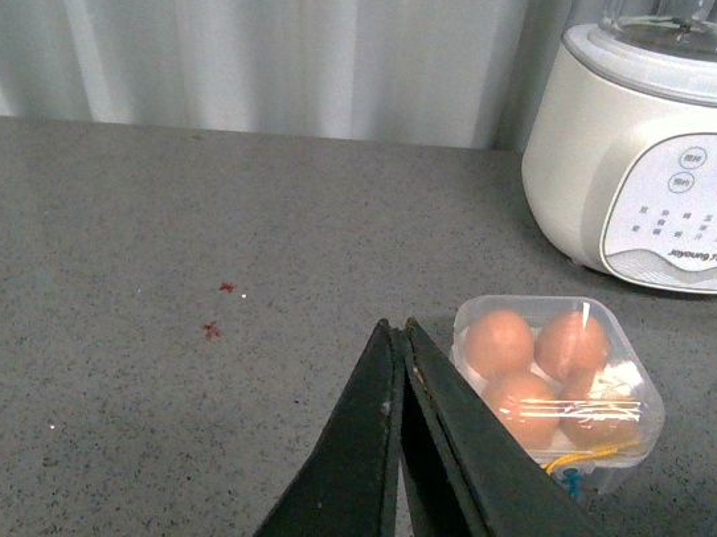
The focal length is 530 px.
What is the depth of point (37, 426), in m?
0.306
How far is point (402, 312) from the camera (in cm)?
40.4
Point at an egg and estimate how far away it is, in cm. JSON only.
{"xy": [499, 337], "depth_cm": 31.5}
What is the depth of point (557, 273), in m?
0.456
